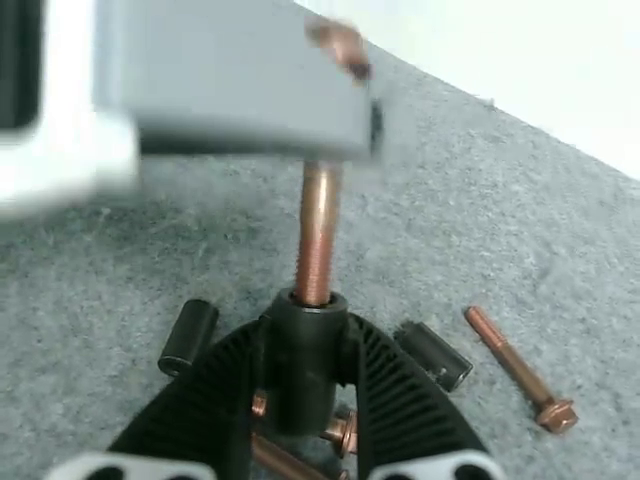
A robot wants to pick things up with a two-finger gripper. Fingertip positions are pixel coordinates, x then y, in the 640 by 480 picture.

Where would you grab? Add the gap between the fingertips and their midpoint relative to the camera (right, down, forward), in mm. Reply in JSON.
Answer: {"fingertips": [[492, 395], [558, 373]], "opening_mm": 43, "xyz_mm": [97, 72, 226]}

